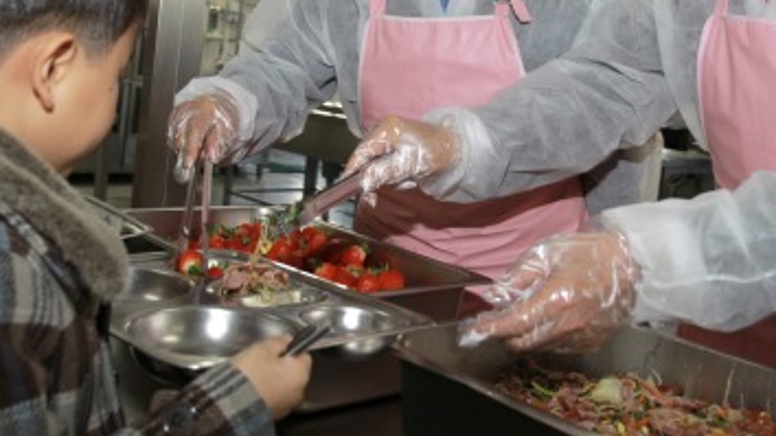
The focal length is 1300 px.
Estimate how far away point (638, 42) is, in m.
1.75
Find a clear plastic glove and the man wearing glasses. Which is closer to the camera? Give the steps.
Clear plastic glove: pixel (562, 294), depth ~ 125.8 cm
Man wearing glasses: pixel (424, 1), depth ~ 197.3 cm
Compare the depths: 125.8 < 197.3
Answer: clear plastic glove
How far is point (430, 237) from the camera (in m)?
1.95
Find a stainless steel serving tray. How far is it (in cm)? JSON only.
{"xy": [417, 268], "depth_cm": 181.4}
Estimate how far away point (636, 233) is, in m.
1.28
